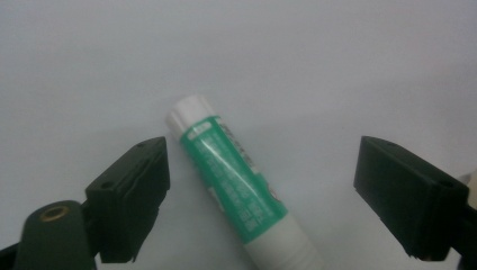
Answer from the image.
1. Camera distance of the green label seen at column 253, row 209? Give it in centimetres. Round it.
10 cm
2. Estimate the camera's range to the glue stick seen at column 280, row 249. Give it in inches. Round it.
4 in
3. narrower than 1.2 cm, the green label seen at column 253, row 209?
No
